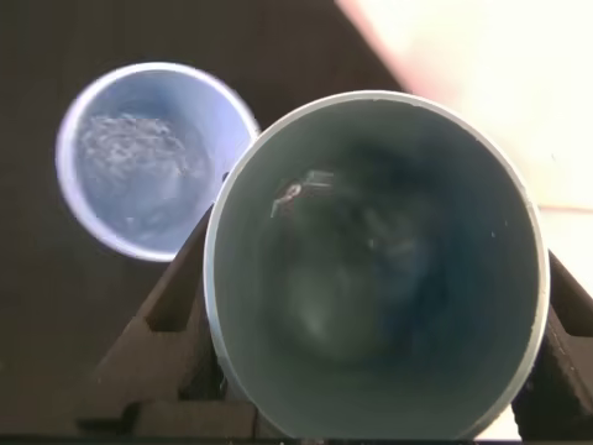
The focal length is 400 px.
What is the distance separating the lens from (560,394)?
0.225 feet

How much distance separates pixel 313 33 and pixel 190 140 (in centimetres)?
14.0

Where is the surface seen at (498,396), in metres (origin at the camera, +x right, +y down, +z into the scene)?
(0.038, 0.033, 0.072)

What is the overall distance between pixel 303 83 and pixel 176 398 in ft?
0.931

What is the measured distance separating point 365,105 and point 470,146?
0.93 inches

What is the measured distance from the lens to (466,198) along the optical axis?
94 mm

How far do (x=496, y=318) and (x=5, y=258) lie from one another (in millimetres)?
245

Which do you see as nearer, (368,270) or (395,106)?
(395,106)

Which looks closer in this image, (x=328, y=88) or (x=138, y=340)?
(x=138, y=340)

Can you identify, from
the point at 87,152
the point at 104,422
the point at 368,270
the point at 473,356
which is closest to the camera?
the point at 104,422

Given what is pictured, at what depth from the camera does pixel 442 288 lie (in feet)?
0.367

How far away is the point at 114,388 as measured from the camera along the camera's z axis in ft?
0.225

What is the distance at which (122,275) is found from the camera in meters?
0.257

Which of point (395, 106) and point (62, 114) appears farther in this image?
point (62, 114)

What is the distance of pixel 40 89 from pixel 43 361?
0.152m

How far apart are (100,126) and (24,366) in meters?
0.140

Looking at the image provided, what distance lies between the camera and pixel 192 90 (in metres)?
0.193

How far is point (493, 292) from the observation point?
0.294ft

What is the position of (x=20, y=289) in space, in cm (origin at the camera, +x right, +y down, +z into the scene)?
(-15.1, 3.7, 23.2)

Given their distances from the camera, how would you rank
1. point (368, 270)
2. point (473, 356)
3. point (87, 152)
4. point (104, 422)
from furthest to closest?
point (87, 152)
point (368, 270)
point (473, 356)
point (104, 422)

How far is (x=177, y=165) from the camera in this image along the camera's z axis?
25.4 centimetres

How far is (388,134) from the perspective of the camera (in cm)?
9.3

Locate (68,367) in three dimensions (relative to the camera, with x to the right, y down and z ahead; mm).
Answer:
(-134, 86, 246)
